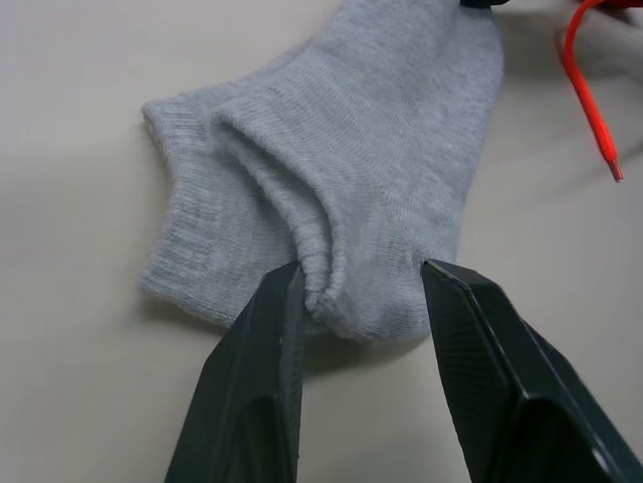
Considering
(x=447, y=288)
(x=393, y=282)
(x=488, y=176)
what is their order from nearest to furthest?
(x=447, y=288) → (x=393, y=282) → (x=488, y=176)

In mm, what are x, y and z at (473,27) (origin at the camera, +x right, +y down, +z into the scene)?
(79, -109, 201)

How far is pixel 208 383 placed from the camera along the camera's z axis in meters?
0.06

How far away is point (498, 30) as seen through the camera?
211 millimetres

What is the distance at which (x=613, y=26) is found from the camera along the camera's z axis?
0.932ft

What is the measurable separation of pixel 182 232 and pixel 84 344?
3.6cm

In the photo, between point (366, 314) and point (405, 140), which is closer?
point (366, 314)

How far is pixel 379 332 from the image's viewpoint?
0.354 feet

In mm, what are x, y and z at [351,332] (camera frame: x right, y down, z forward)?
(8, 24, 103)

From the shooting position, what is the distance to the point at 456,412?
0.253 ft

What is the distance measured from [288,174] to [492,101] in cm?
12.4

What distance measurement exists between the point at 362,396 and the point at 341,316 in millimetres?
24

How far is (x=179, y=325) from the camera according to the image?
0.326 ft

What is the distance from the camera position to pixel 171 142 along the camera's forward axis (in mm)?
113

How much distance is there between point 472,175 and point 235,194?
0.326ft

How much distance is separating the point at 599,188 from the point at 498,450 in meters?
0.17

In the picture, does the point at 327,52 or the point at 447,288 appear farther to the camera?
the point at 327,52

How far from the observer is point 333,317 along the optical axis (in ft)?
0.31

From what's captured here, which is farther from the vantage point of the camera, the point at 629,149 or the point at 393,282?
the point at 629,149

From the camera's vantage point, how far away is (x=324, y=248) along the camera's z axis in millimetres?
97

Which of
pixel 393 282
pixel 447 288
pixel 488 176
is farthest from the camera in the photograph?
pixel 488 176

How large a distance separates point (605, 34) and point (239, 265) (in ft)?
1.05

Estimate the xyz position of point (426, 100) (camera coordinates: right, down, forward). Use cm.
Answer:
(4.4, -5.8, 16.3)
